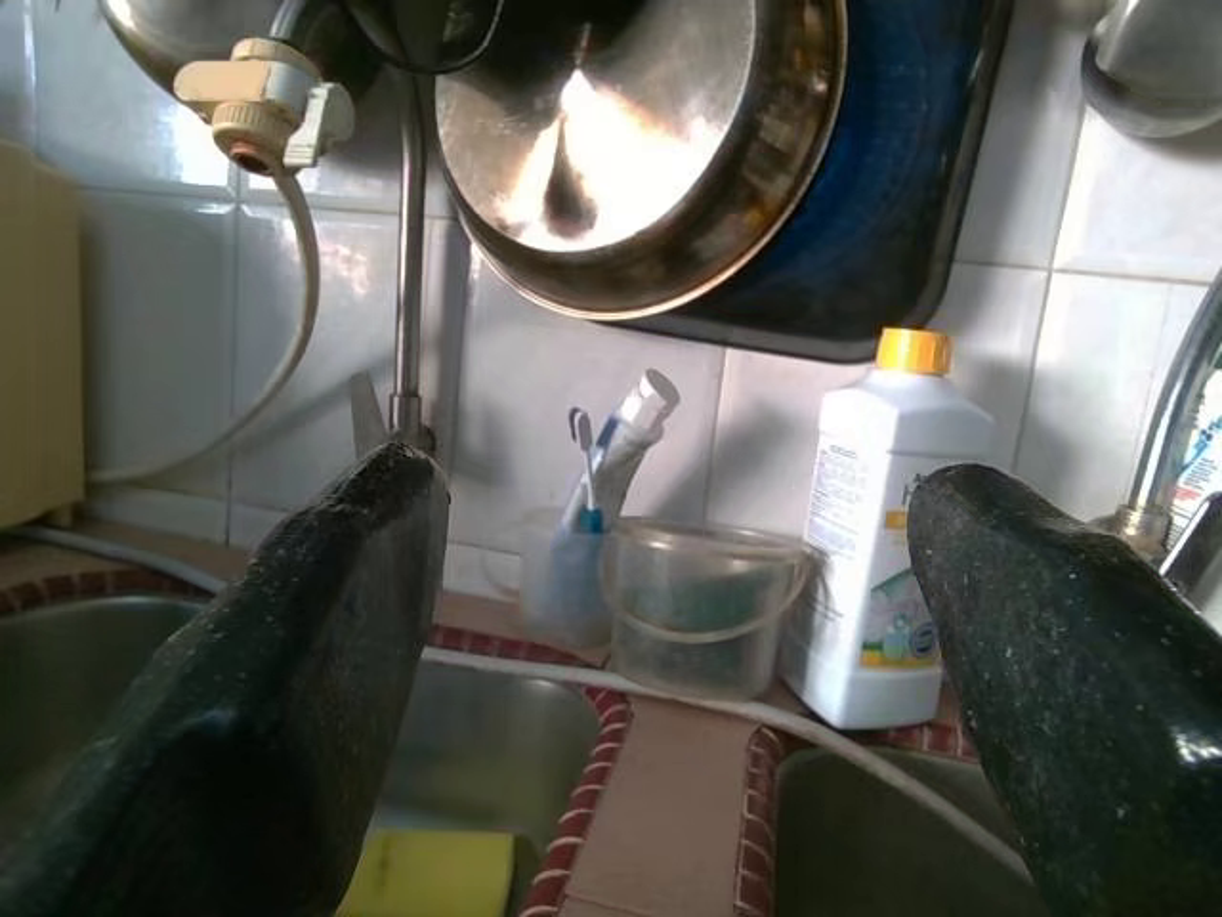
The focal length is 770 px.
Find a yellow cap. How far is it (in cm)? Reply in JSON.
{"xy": [905, 348], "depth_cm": 43.1}
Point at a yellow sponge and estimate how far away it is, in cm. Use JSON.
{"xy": [413, 874], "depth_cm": 46.9}
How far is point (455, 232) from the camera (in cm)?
55.2
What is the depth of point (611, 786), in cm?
36.7
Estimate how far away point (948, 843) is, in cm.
43.1
